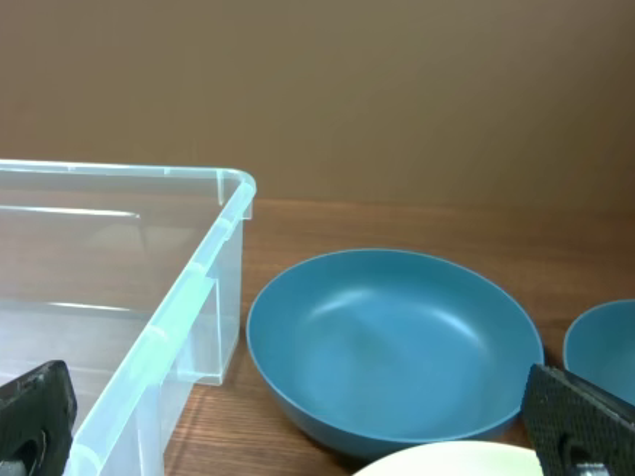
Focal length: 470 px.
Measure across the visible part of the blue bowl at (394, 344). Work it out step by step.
Actual size ≈ 19.2 cm
Edge pixels: (262, 373), (532, 323)
Size in pixels = √((532 - 262)² + (373 - 323)²) = 275 px
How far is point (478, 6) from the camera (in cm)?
51.7
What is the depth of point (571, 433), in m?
0.081
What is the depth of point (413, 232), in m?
0.557
